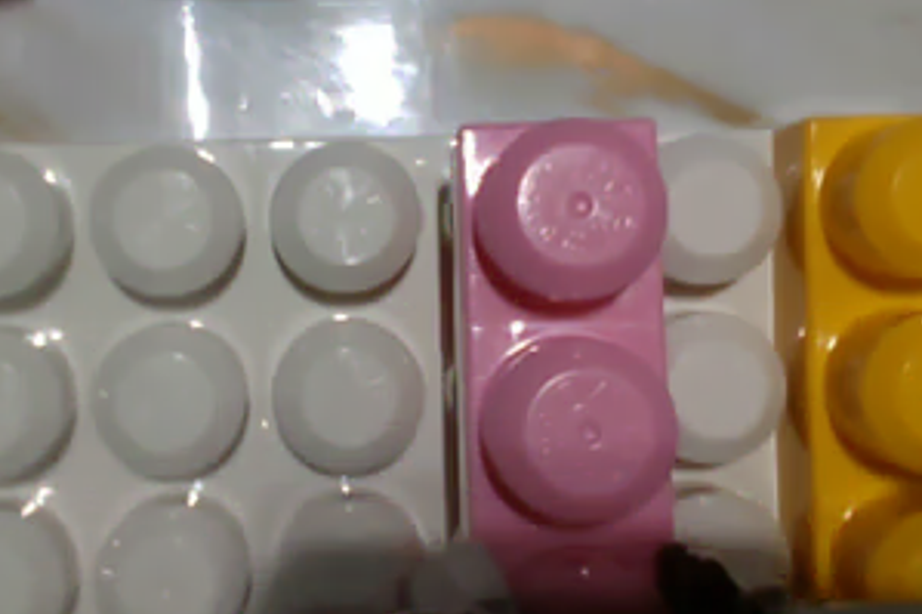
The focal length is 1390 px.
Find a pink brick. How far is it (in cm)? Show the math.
Position in the image: (559, 189)
Endpoints: (463, 398), (663, 392)
Size in the image = √((663 - 463)² + (398 - 392)²) = 200 px
Actual size ≈ 2.8 cm
Depth = focal length · actual size / size in the image = 1390 · 2.8 / 200 = 19.5 cm
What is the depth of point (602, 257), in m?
0.187
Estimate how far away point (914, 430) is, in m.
0.230
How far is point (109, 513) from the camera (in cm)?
25.5
